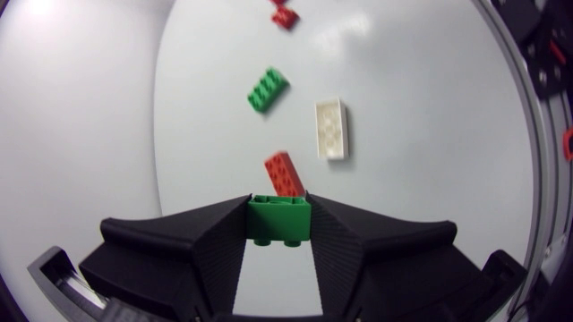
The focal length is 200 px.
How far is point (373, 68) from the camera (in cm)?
20.8
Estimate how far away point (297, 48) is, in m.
0.273
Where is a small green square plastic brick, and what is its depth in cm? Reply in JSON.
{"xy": [273, 83], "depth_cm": 27.5}
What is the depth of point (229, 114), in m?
0.361
